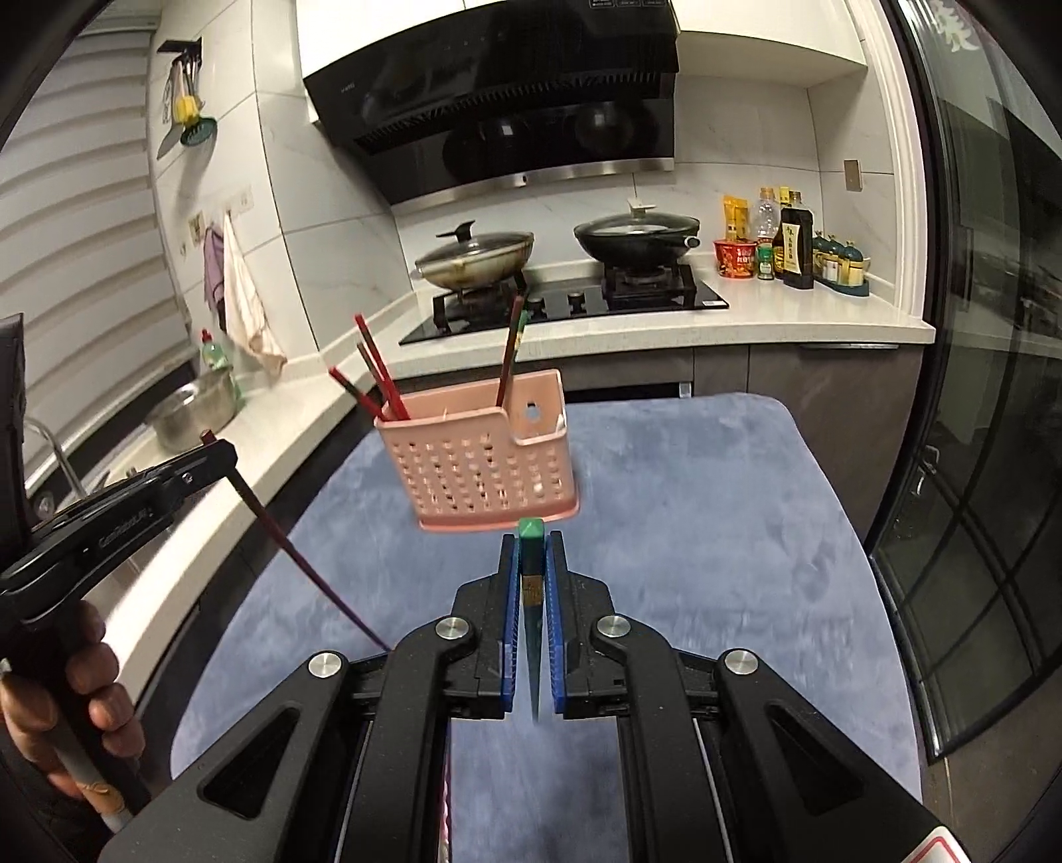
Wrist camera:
- How wide must the gripper open to fit around the pink perforated utensil holder? (Unit: cm) Digits only.
= 17.8
- distance from camera to the red chopstick located at (340, 379)? (Unit: cm) Digits only.
= 33.5
